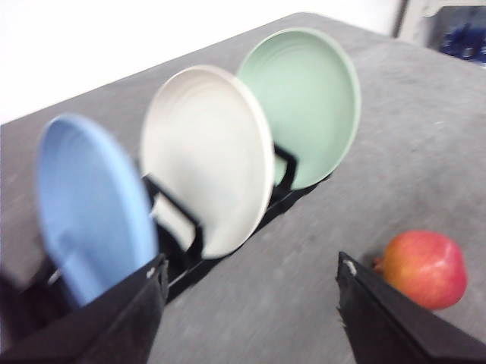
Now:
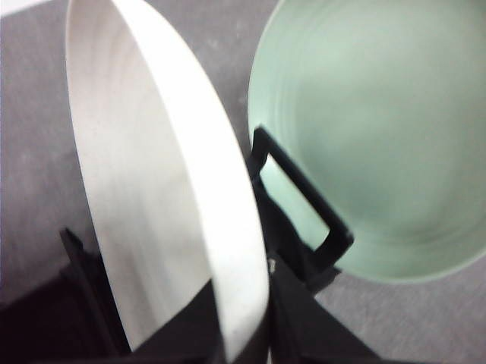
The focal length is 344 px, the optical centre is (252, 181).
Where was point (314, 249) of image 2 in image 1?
[280, 184]
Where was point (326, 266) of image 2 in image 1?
[287, 188]
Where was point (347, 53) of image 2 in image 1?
[276, 83]
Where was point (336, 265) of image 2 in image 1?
[293, 187]
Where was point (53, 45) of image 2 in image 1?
[90, 116]
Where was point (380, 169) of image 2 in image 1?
[304, 133]
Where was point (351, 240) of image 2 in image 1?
[296, 161]
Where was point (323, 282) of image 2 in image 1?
[288, 201]
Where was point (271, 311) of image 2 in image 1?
on the gripper
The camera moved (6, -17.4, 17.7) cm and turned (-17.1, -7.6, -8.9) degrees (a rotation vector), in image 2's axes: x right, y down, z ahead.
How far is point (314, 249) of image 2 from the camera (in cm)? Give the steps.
Same point in image 1: (280, 184)
Lens distortion: small
Corrected for the turn = (280, 184) rotated by (17.1, 7.6, 8.9) degrees = (337, 86)
Disparity in y = 86 − 249 = -163 px
Pixels from centre = 86 − 181 = -95 px
Depth = (focal length × move down − pixels from centre × move ahead) / disparity = (344 × (-17.4) − (-95) × 17.7) / (-163) = (-5985.6 − (-1681.5)) / (-163) = -4304.1 / (-163) = 26.4 cm
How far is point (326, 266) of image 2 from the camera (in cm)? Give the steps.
Same point in image 1: (287, 188)
Lens distortion: small
Corrected for the turn = (287, 188) rotated by (17.1, 7.6, 8.9) degrees = (343, 92)
Disparity in y = 92 − 266 = -174 px
Pixels from centre = 92 − 181 = -89 px
Depth = (focal length × move down − pixels from centre × move ahead) / disparity = (344 × (-17.4) − (-89) × 17.7) / (-174) = (-5985.6 − (-1575.3)) / (-174) = -4410.3 / (-174) = 25.3 cm
